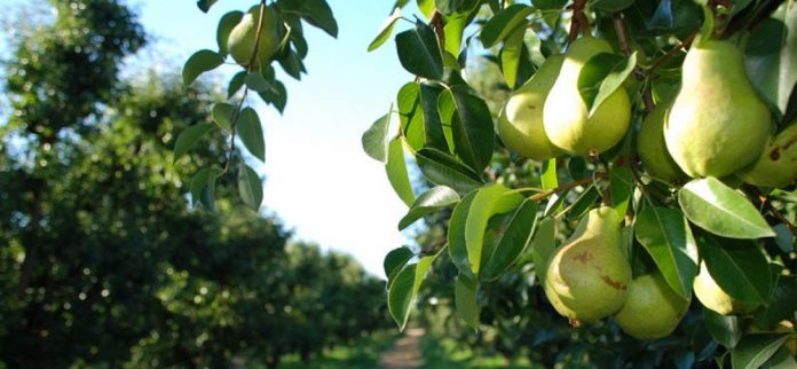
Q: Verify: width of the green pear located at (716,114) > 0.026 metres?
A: Yes.
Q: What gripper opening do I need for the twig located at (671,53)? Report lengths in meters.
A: 0.004 metres.
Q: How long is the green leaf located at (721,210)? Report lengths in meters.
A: 0.066 metres.
